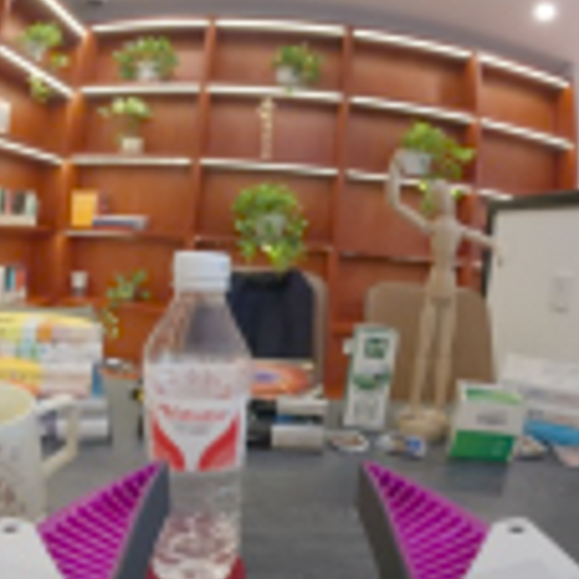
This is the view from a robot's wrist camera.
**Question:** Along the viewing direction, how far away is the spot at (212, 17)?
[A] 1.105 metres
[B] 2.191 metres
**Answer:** B

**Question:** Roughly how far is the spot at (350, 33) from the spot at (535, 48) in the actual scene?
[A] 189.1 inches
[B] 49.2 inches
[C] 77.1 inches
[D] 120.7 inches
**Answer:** B

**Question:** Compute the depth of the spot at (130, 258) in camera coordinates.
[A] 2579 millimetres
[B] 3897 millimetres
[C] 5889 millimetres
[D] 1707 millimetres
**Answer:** A

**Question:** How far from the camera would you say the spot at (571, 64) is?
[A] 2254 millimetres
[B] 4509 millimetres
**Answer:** A

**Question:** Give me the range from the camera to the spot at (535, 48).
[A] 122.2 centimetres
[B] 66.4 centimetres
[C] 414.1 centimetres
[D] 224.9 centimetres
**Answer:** D

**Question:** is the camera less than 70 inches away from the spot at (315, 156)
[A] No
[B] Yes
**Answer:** A

